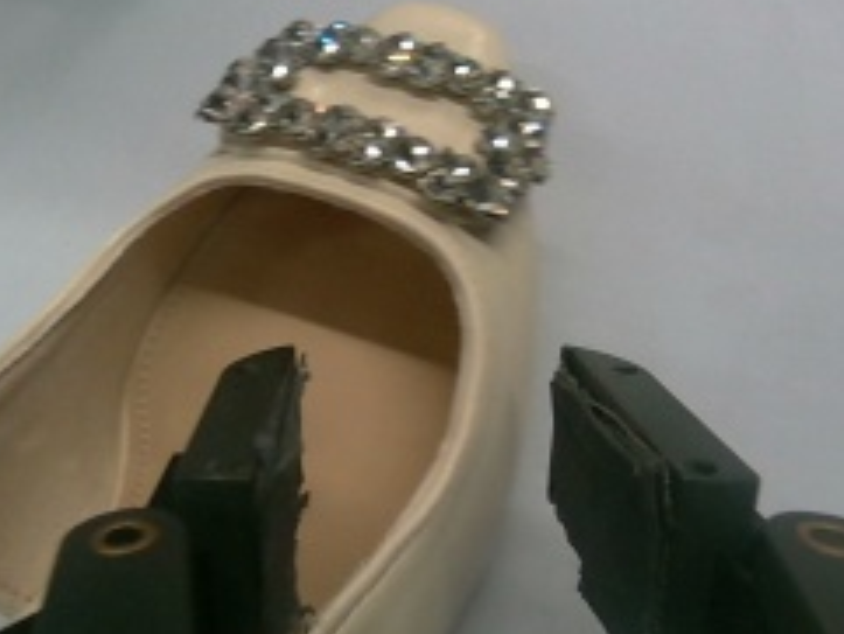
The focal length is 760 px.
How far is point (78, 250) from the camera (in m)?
0.176
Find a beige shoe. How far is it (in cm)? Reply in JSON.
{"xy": [299, 250], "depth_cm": 14.8}
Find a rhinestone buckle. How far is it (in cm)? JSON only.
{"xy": [481, 180], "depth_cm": 12.1}
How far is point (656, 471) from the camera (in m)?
0.075
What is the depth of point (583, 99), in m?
0.180
